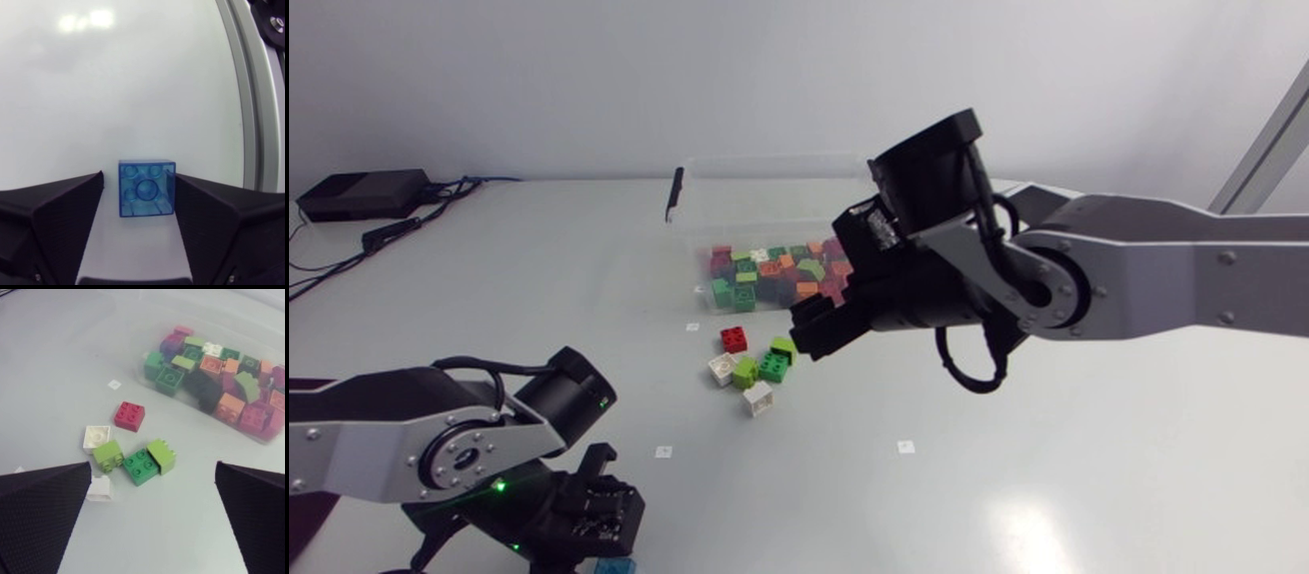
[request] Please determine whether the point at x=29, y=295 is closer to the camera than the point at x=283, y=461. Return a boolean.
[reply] false
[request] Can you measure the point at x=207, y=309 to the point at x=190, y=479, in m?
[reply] 0.191
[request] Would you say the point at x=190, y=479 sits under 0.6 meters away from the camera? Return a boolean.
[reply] true
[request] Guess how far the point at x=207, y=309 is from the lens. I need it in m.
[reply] 0.163
